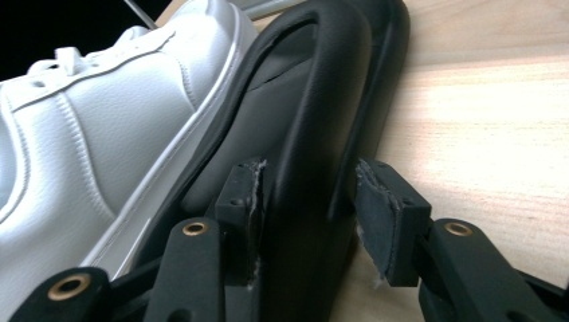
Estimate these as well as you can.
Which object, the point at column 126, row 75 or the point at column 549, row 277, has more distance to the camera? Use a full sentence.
Looking at the point at column 126, row 75 and the point at column 549, row 277, the one further back is the point at column 126, row 75.
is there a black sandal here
yes
